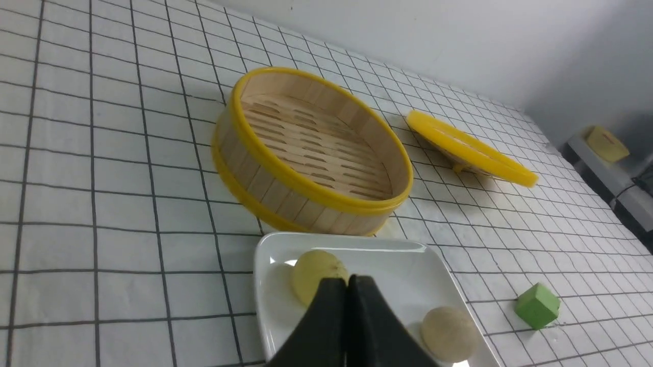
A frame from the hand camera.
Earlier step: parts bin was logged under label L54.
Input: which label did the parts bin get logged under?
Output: Label L54
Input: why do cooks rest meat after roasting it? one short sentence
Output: Resting lets the juices settle so less runs out when it's cut.
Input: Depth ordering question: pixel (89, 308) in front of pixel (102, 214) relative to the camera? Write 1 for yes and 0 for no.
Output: 1
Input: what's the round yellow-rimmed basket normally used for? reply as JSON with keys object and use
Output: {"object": "round yellow-rimmed basket", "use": "steaming food"}
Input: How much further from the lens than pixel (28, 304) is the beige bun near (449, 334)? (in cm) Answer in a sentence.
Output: The camera's distance to the beige bun near (449, 334) is greater than its distance to pixel (28, 304) by 11.5 centimeters.
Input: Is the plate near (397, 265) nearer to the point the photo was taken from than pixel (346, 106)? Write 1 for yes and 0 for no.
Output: 1
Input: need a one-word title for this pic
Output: Buns
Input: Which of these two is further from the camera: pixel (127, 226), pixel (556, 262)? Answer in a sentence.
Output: Between pixel (556, 262) and pixel (127, 226), the one that lies farther from the camera is pixel (556, 262).
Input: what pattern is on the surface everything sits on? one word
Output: Grid
